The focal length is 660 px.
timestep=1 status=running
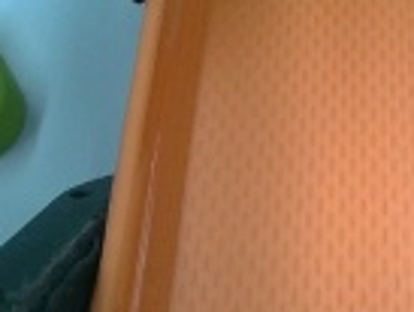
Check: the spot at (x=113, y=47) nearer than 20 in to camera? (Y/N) Y.
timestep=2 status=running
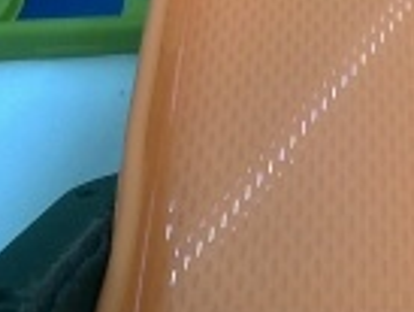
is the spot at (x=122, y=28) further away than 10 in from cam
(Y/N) N.
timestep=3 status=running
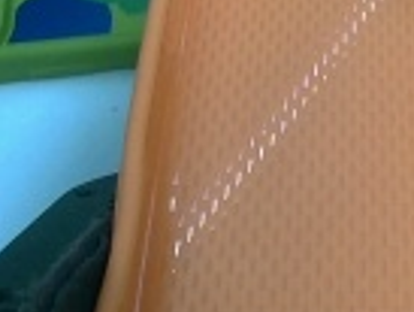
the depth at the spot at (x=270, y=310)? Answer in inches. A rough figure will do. 3
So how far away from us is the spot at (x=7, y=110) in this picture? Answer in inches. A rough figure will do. 8
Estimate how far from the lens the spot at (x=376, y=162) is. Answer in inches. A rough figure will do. 3
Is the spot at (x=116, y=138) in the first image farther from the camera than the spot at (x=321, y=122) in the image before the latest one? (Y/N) Y.
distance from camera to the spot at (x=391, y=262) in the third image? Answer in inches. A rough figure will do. 3
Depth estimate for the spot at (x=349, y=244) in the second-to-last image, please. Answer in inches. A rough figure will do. 3
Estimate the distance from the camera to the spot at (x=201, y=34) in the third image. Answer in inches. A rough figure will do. 4
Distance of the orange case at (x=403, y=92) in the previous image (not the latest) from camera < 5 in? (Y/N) Y.
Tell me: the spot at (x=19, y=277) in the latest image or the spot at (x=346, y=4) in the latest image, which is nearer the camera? spot at (x=19, y=277) in the latest image
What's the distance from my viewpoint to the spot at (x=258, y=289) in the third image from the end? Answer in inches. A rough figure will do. 3
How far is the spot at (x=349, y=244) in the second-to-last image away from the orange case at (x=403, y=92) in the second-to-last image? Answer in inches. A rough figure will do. 1
